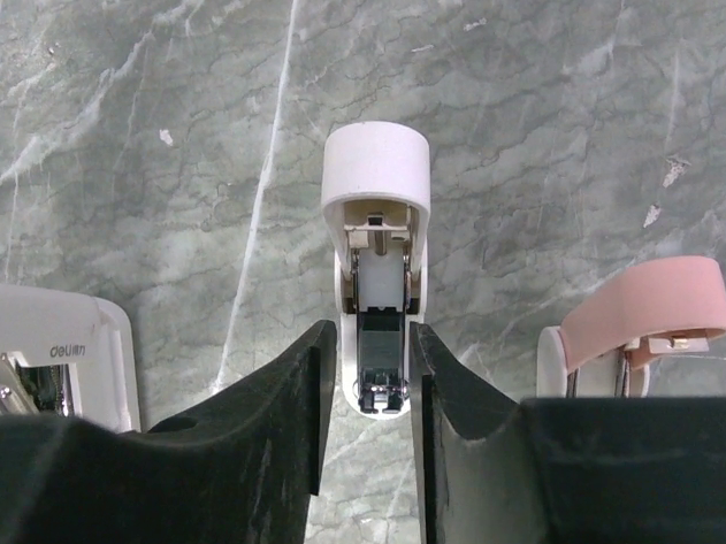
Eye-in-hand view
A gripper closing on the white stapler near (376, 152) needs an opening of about 1.1 inches.
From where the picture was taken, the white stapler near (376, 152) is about 3.7 inches away.
